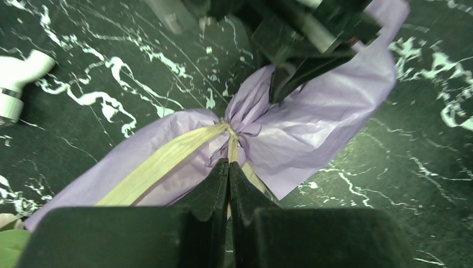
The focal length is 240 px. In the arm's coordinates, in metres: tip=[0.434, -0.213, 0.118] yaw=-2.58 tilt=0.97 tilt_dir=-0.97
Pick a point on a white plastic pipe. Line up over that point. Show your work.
White plastic pipe: pixel (20, 72)
Where the gripper would land: (235, 162)
Gap right in the image ≈ -0.220 m
Gap up in the image ≈ 0.091 m
Image right, in the arm's axes = (cos(yaw), sin(yaw)) = (cos(-2.58), sin(-2.58)) = (-0.846, -0.533)
Image up, in the arm's axes = (-sin(yaw), cos(yaw)) = (0.533, -0.846)
Move = gap right × image right + gap up × image up = -0.220 × (-0.846, -0.533) + 0.091 × (0.533, -0.846) = (0.235, 0.040) m
Target = tip + move = (0.434, -0.213) + (0.235, 0.040) = (0.669, -0.173) m
Distance to move = √(0.235² + 0.040²) = 0.238 m
Already lined up (within 0.02 m)? 0.238 ≥ 0.02, so no
